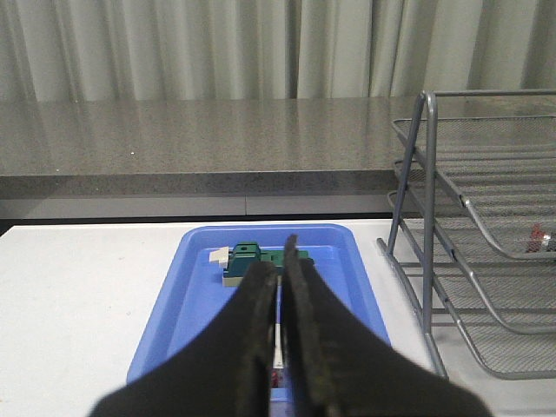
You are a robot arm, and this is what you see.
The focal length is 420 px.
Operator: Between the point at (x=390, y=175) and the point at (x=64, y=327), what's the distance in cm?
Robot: 53.1
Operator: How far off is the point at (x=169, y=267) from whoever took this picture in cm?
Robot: 64.2
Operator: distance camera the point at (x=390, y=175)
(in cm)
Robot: 72.6
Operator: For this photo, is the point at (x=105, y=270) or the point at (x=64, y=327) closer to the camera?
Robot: point at (x=64, y=327)
